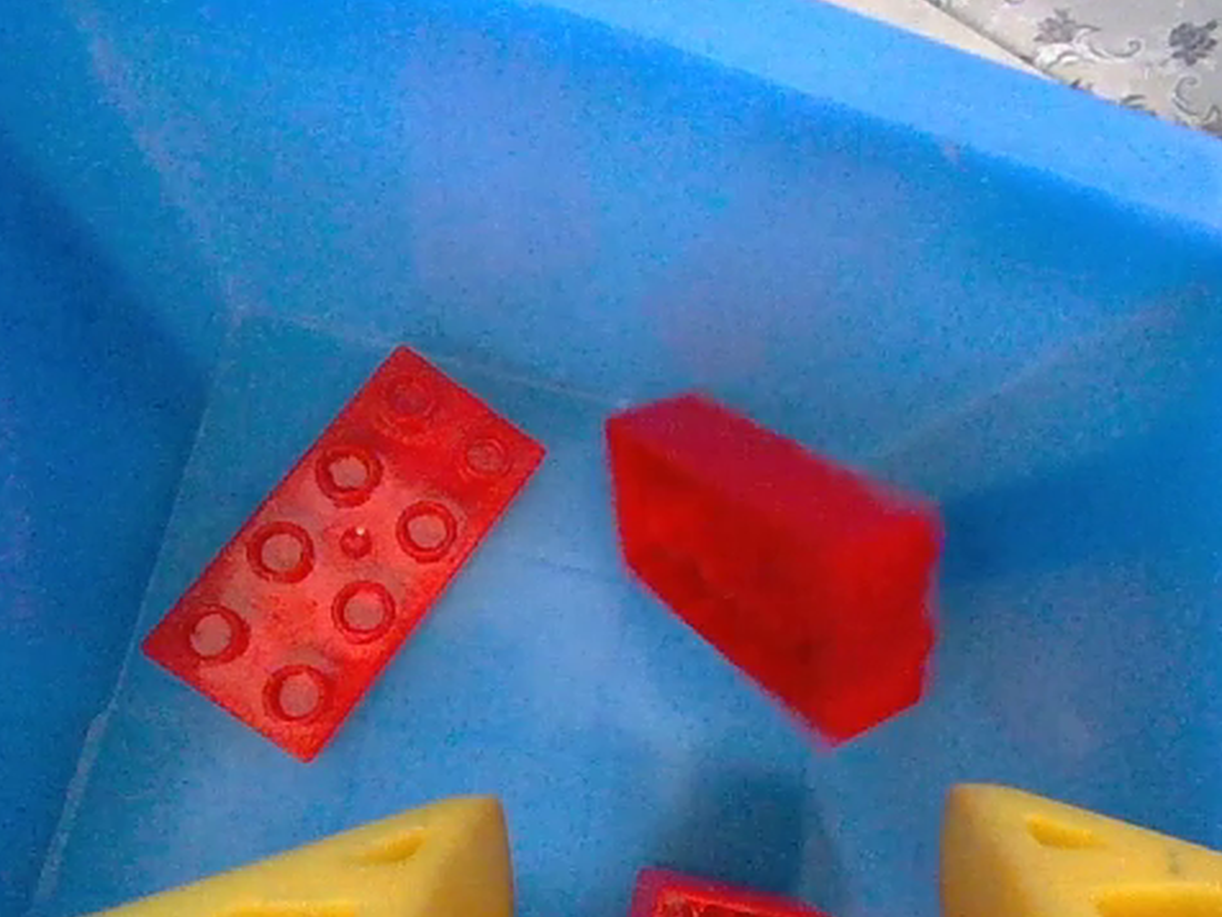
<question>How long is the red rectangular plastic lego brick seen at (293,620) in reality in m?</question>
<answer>0.063 m</answer>
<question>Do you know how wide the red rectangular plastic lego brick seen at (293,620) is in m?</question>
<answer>0.031 m</answer>
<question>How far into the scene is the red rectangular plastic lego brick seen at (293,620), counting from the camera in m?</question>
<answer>0.159 m</answer>
